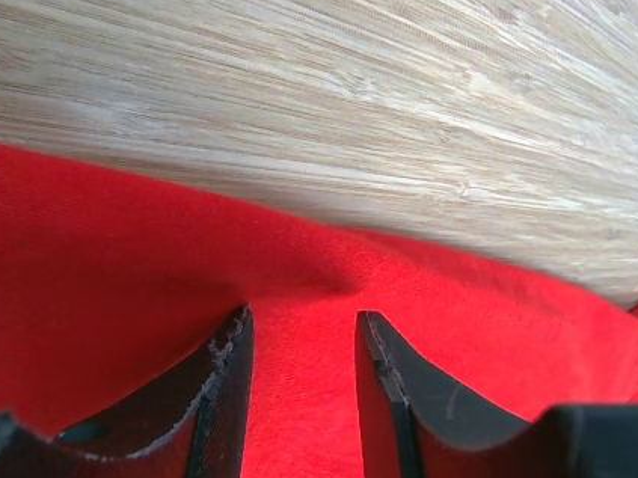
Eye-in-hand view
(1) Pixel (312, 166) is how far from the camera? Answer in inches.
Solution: The depth is 5.9 in.
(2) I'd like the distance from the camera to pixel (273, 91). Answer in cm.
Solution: Approximately 13.3 cm.
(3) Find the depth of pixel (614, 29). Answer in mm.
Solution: The camera is 227 mm from pixel (614, 29).
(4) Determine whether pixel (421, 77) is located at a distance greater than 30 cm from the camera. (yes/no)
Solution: no
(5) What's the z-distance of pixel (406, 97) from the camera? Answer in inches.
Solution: It's roughly 6.4 in from the lens.
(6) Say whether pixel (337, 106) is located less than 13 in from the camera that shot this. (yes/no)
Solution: yes
